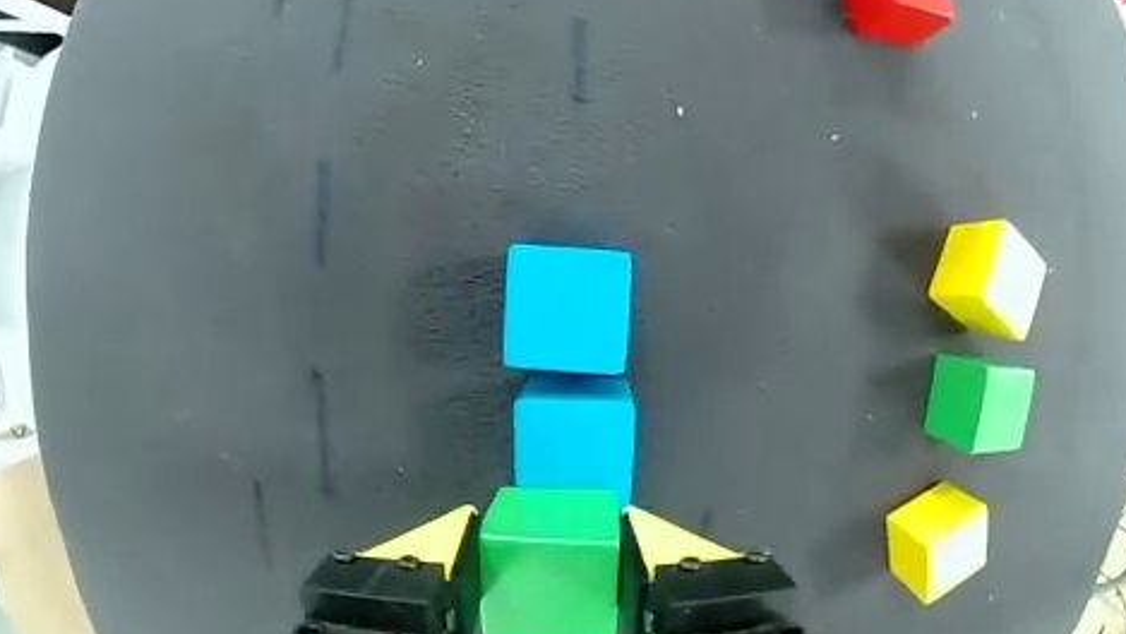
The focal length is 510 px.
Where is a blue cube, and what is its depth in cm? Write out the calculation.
Position in the image: (565, 294)
Edge pixels: (504, 306), (631, 313)
Apparent size = √((631 - 504)² + (313 - 306)²) = 127 px
True size ≈ 3.1 cm
Distance = focal length × true size / apparent size = 510 × 3.1 / 127 = 12.4 cm
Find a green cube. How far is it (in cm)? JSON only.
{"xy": [550, 541], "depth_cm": 9.9}
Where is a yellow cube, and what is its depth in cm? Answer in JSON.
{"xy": [939, 529], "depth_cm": 12.3}
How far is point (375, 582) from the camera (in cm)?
7.0
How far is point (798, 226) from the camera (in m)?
0.144
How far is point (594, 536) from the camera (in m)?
0.100
